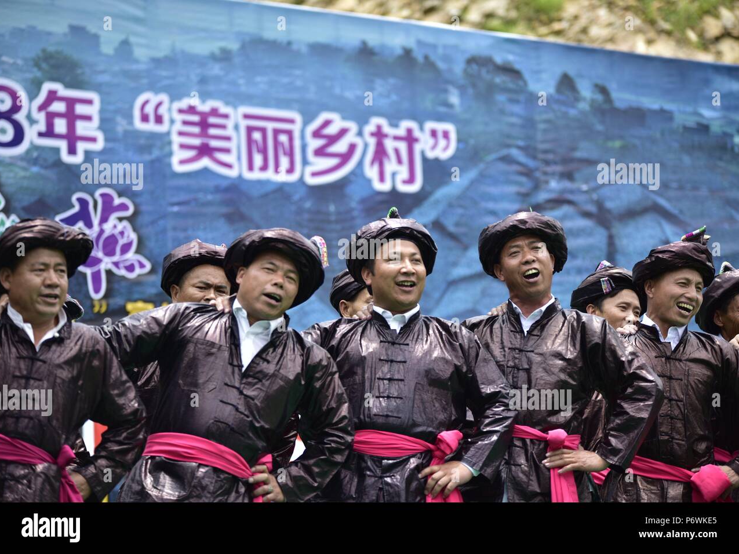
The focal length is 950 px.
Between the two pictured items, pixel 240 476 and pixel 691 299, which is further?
pixel 691 299

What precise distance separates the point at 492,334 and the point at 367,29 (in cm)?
526

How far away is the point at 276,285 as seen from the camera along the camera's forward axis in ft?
14.3

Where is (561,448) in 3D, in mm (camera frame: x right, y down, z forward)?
(938, 840, 4637)

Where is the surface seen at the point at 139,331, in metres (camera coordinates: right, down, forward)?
(-1.03, 0.24, 4.24)

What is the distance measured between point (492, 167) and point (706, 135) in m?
2.67

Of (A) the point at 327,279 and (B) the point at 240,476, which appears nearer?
(B) the point at 240,476

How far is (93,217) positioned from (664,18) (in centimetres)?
836

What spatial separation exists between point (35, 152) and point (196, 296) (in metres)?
3.45

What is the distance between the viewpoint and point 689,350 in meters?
5.25

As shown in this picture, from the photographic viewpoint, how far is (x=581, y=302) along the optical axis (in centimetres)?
656

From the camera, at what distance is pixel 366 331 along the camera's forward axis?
4695mm

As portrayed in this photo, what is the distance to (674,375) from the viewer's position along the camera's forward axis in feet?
17.0

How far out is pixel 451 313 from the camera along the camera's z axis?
372 inches

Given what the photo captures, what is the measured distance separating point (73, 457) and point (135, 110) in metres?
5.11

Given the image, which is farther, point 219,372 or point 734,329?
point 734,329

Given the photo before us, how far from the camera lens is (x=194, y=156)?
866 cm

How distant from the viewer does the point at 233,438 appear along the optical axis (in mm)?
4144

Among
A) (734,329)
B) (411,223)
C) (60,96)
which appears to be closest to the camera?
(411,223)

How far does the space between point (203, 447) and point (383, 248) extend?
1.35 m

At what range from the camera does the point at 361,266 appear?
16.2 ft

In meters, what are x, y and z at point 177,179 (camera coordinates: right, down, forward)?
(-1.74, -0.88, 8.57)

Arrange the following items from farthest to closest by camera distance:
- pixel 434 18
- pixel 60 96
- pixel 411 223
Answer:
pixel 434 18 → pixel 60 96 → pixel 411 223
